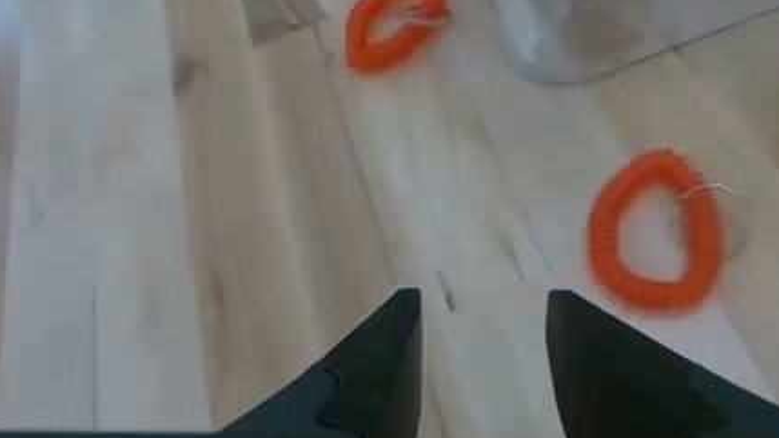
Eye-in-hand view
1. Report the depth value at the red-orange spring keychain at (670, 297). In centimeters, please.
18.8 centimeters
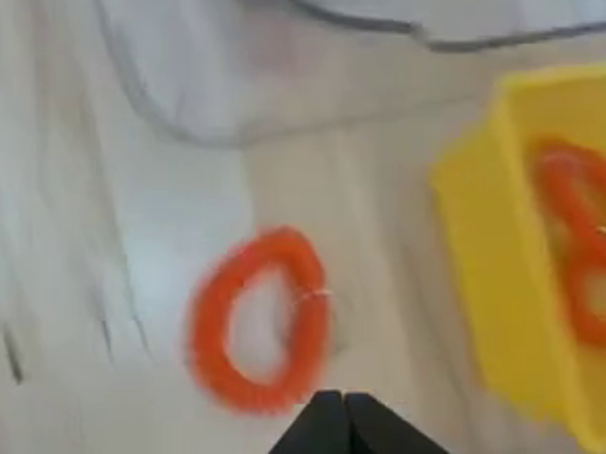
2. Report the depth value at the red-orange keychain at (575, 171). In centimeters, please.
25.3 centimeters
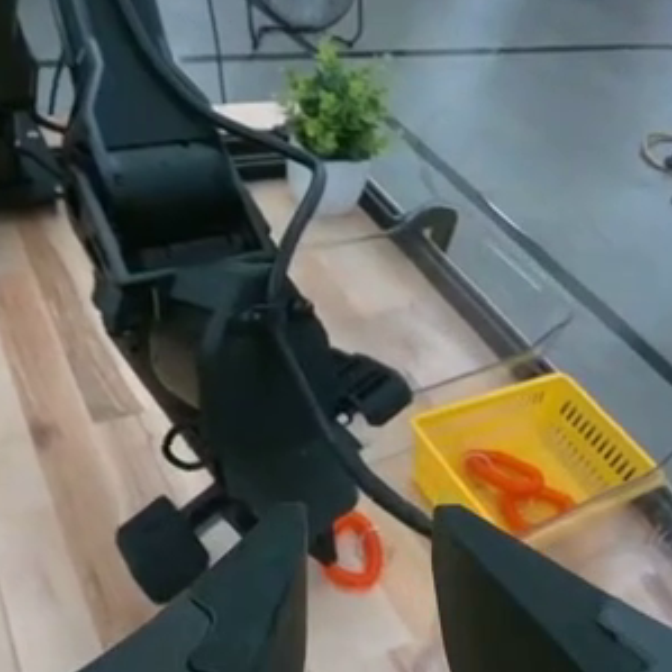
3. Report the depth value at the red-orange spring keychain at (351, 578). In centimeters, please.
46.9 centimeters
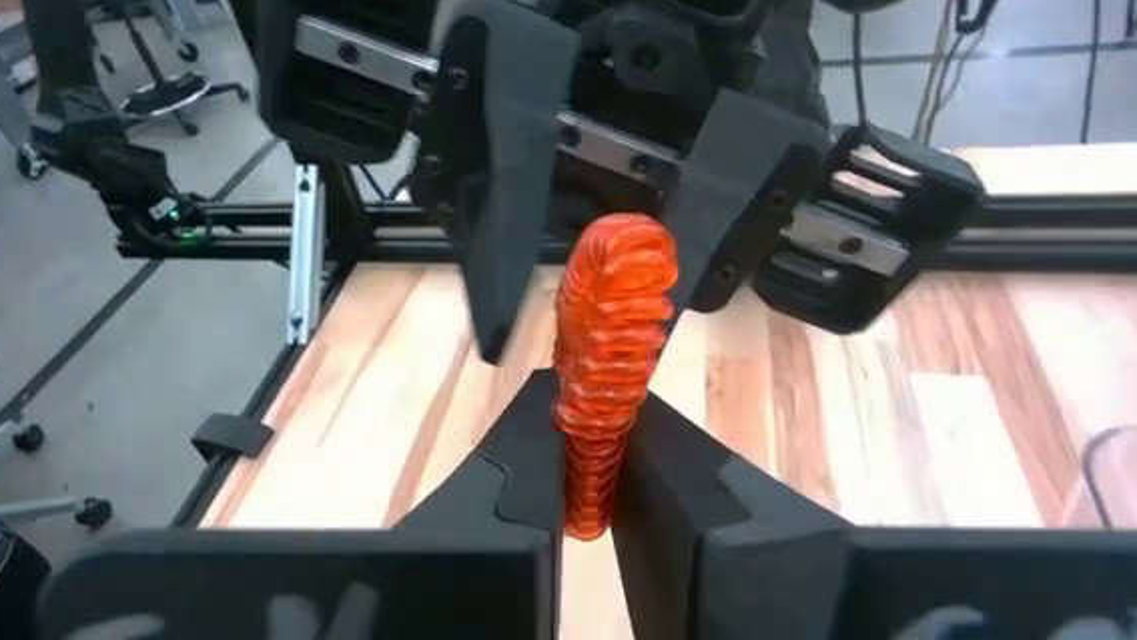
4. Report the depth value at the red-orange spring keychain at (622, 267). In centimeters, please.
7.7 centimeters
